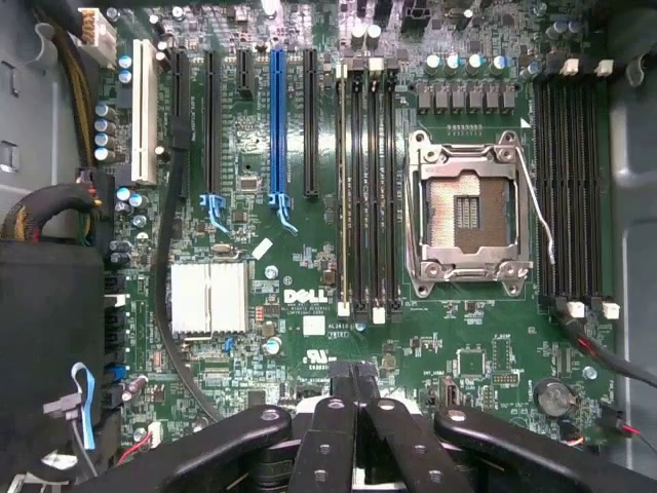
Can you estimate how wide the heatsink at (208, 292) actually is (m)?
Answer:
I'd put it at 0.045m.
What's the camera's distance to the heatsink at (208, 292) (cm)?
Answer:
24.2cm, roughly.
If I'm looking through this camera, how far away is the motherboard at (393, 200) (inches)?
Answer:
The camera is 9.7in from the motherboard at (393, 200).
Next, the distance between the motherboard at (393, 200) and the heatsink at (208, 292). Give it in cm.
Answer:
About 12.4cm apart.
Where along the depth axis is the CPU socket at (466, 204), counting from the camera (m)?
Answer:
It's 0.248m away.
